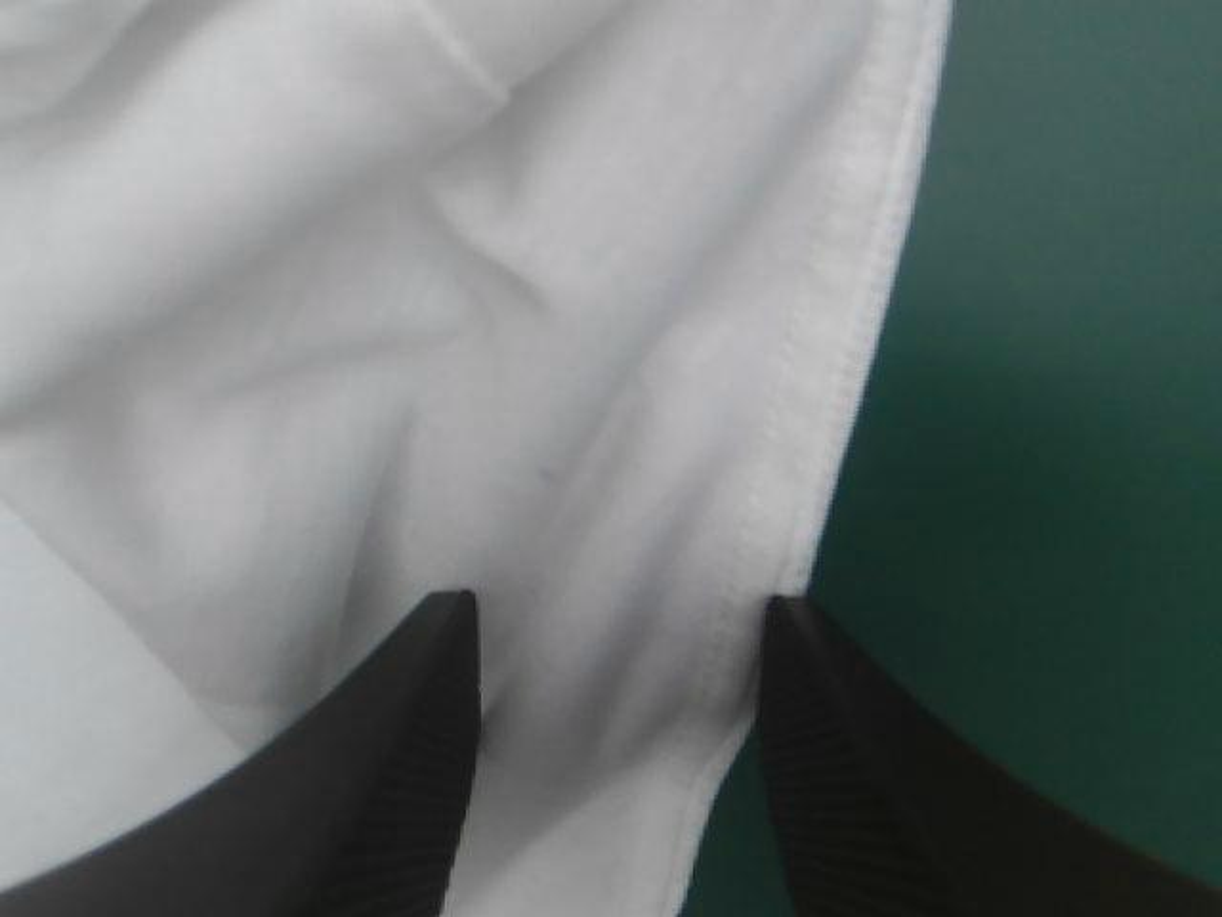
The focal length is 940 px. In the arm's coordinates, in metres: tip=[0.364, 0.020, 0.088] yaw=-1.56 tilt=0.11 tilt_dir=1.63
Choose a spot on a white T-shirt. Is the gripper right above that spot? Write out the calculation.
White T-shirt: pixel (401, 300)
Spot straight below the gripper: (626, 622)
Error right in the picture: about -0.032 m
Error up in the picture: about 0.042 m
Picture right, in the arm's axes = (cos(yaw), sin(yaw)) = (cos(-1.56), sin(-1.56)) = (0.011, -1.000)
Picture up, in the arm's axes = (-sin(yaw), cos(yaw)) = (1.000, 0.011)
Move = error right * picture right + error up * picture up = -0.032 * (0.011, -1.000) + 0.042 * (1.000, 0.011) = (0.042, 0.032) m
Target = tip + move = (0.364, 0.020) + (0.042, 0.032) = (0.406, 0.052) m
Distance to move = sqrt(0.042^2 + 0.032^2) = 0.053 m
Lined up (within 0.02 m)? 0.053 >= 0.02, so no
